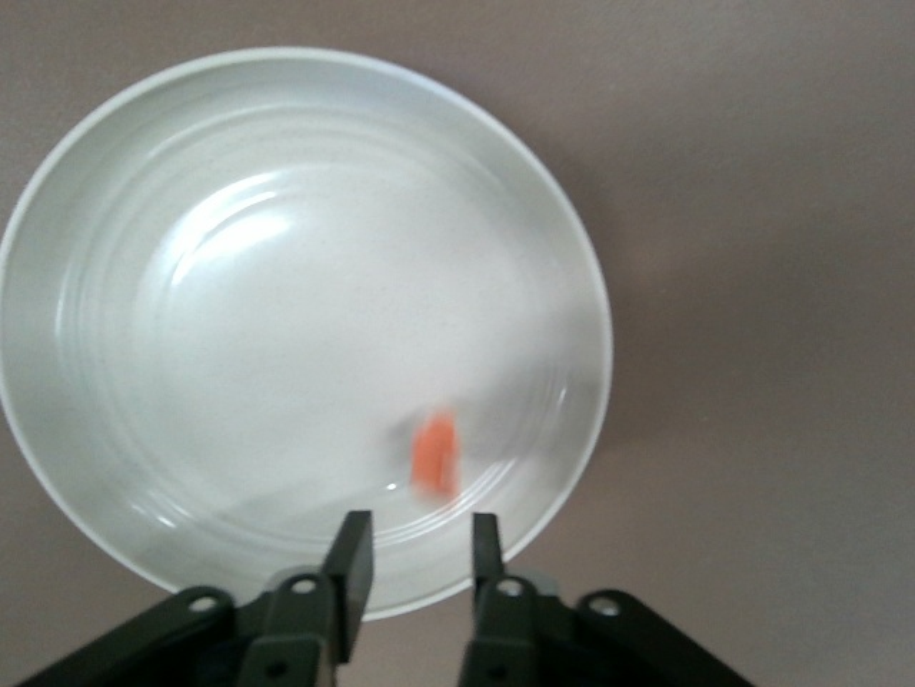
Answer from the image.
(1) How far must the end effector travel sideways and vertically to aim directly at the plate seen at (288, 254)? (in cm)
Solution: 4.8 cm to the left / 8.8 cm up
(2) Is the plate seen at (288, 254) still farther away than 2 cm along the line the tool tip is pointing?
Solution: yes
